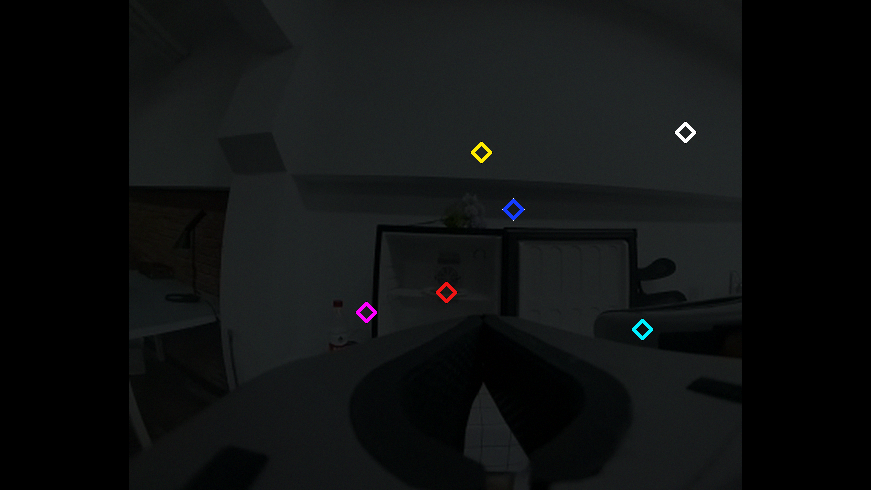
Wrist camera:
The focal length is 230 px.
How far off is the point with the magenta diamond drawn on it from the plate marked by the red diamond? 54.3cm
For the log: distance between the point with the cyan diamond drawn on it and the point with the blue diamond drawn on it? 100.7cm
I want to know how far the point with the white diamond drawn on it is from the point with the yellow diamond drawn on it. 130.3cm
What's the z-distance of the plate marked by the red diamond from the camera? 73.3cm
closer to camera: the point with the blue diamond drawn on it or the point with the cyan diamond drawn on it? the point with the cyan diamond drawn on it
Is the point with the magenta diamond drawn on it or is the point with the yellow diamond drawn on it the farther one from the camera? the point with the magenta diamond drawn on it
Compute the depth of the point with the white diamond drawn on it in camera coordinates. 78.0cm
